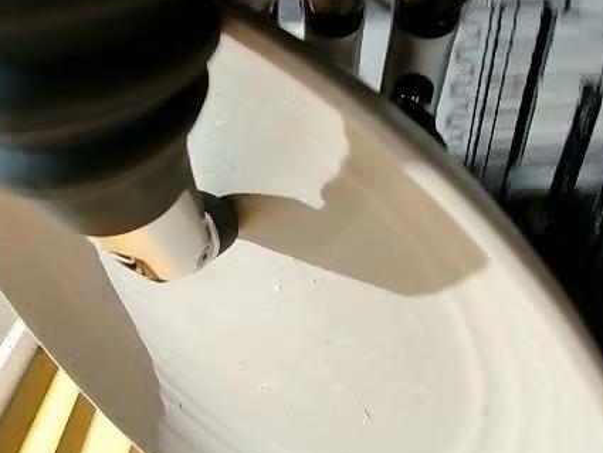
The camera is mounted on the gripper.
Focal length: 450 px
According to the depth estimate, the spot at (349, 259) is 0.107 m from the camera.
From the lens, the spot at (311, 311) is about 0.131 m away.
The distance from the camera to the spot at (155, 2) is 0.050 m.
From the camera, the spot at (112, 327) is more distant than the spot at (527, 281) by 0.104 m.
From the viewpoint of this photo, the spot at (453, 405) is 0.115 m away.
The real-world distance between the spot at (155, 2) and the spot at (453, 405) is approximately 0.109 m.
